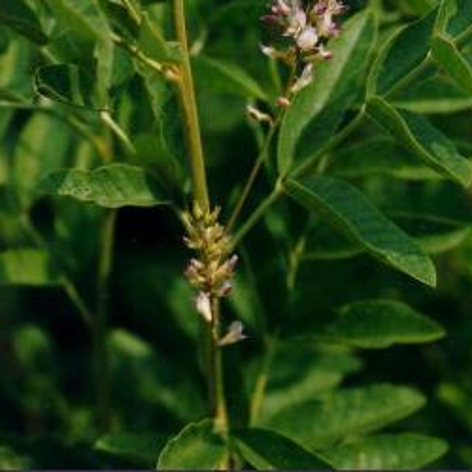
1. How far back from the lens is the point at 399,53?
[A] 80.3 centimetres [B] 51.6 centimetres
B
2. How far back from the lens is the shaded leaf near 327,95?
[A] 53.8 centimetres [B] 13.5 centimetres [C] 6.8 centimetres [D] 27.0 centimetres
A
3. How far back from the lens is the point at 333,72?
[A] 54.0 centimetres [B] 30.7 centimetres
A
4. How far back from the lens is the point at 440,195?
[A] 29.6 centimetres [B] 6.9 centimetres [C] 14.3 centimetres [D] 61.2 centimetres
D
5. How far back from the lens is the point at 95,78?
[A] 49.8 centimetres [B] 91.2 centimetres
A
